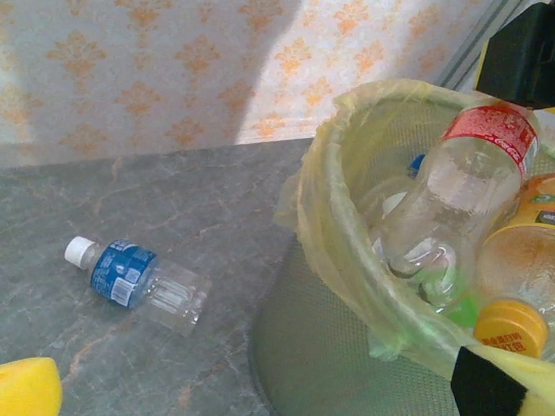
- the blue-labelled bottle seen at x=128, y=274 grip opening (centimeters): 6.2
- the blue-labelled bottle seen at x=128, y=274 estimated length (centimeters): 15.8
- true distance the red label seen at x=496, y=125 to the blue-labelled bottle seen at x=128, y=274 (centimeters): 34.0
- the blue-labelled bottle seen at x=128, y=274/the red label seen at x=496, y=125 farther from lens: blue-labelled bottle
